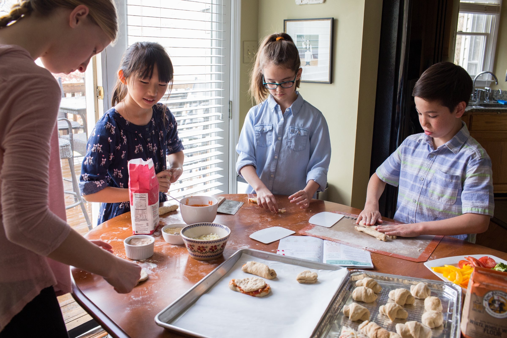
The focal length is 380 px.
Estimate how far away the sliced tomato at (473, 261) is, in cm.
112.5
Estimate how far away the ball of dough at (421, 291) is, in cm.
96.0
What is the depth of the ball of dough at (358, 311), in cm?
87.2
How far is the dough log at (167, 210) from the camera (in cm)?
152.7
